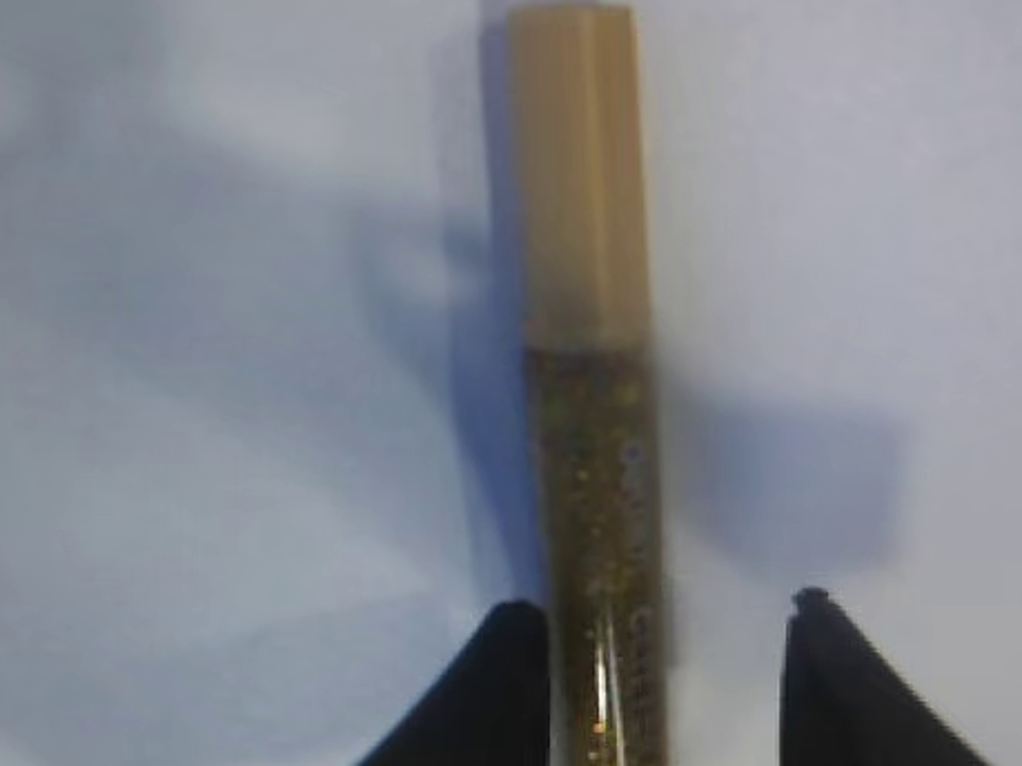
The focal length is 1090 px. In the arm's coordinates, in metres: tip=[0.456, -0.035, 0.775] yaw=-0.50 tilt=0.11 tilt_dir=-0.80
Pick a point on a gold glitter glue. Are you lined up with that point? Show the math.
Gold glitter glue: pixel (597, 562)
Spot straight below the gripper: (665, 651)
Gap right in the picture ≈ -0.008 m
Gap up in the picture ≈ 0.012 m
Picture right, in the arm's axes = (cos(yaw), sin(yaw)) = (cos(-0.50), sin(-0.50)) = (0.878, -0.479)
Picture up, in the arm's axes = (-sin(yaw), cos(yaw)) = (0.479, 0.878)
Move = gap right × picture right + gap up × picture up = -0.008 × (0.878, -0.479) + 0.012 × (0.479, 0.878) = (-0.001, 0.014) m
New position = tip + move = (0.456, -0.035) + (-0.001, 0.014) = (0.455, -0.021) m
Distance to move = √((-0.001)² + 0.014²) = 0.014 m
Lined up (within 0.02 m)? 0.014 < 0.02, so yes
